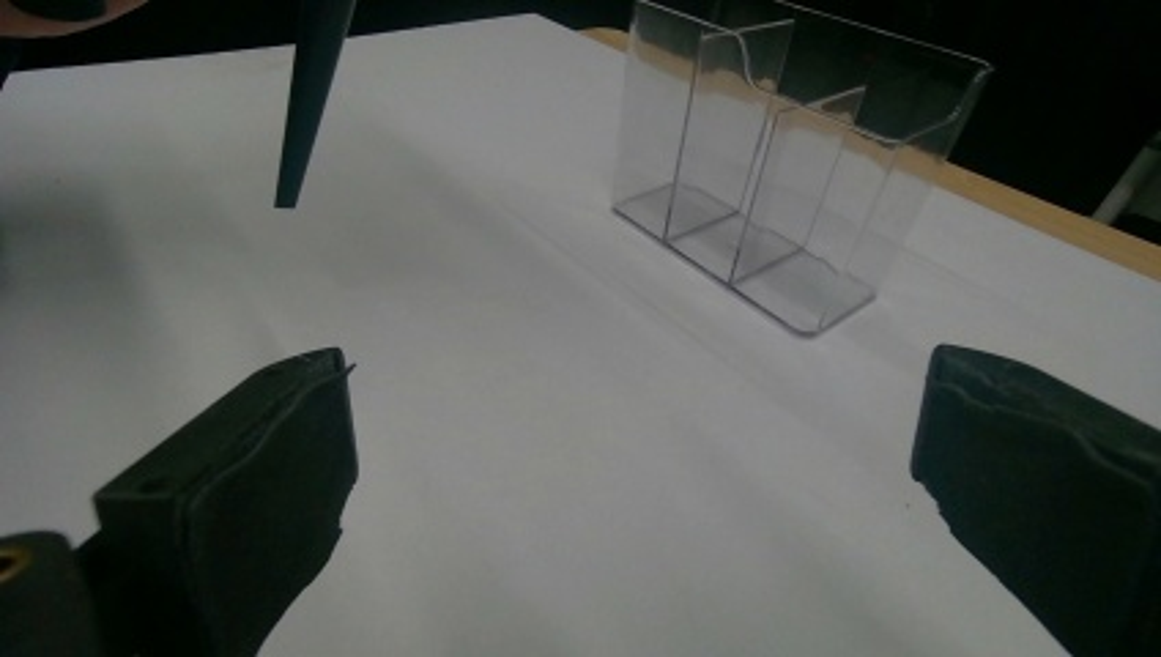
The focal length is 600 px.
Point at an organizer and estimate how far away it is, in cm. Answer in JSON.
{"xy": [795, 110], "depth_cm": 20.8}
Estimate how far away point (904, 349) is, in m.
0.246
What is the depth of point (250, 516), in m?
0.063
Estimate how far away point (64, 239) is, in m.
0.259
